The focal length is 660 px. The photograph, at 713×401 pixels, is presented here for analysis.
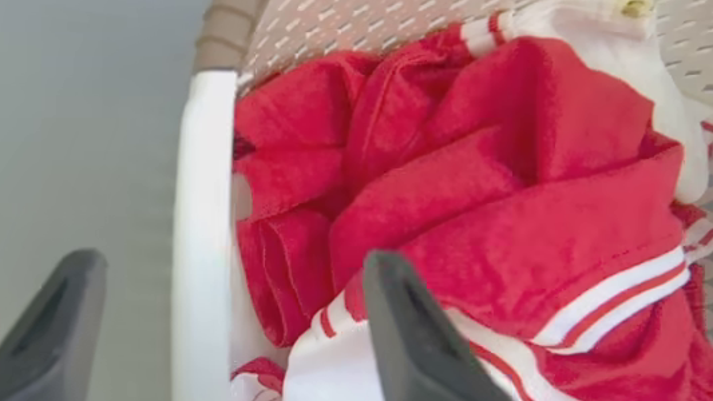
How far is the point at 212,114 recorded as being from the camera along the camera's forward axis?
0.378 feet

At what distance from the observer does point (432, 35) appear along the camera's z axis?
9.13 inches

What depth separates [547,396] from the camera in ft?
0.733

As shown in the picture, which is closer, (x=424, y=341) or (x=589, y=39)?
(x=424, y=341)

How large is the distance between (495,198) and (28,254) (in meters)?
0.170

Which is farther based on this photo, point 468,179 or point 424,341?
point 468,179

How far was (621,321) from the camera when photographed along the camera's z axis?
0.696 ft

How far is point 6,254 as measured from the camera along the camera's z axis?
0.232 m

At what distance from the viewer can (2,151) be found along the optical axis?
0.765 ft

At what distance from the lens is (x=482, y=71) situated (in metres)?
0.218

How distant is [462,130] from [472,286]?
52mm

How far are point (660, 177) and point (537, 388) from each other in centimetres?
7.5

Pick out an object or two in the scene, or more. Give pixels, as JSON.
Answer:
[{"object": "white loop handle", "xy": [202, 350]}]

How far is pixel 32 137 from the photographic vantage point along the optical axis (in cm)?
23.8

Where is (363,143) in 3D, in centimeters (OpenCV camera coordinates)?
(0.1, -1.9, 22.2)

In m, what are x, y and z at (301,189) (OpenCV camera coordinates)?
(-0.019, -0.004, 0.221)
